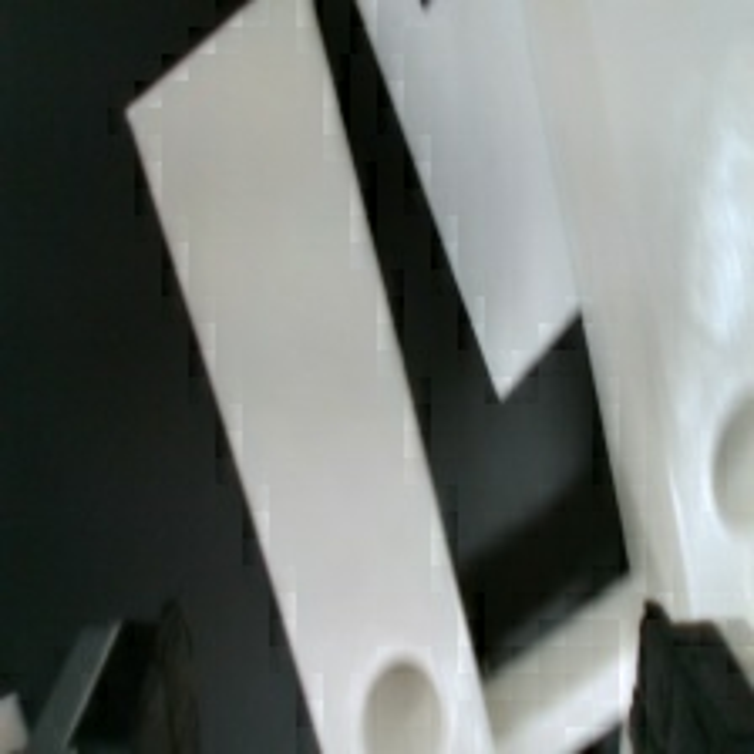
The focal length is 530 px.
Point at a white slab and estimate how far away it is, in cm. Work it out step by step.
Location: (244, 153)
Opposite edges: (222, 414), (398, 370)
Apparent size = √((398 - 222)² + (414 - 370)²) = 181 px
Physical size ≈ 3.4 cm
Distance from the camera = focal length · physical size / apparent size = 530 · 3.4 / 181 = 10.0 cm
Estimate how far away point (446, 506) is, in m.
0.14
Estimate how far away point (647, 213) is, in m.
0.12
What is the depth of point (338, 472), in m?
0.10
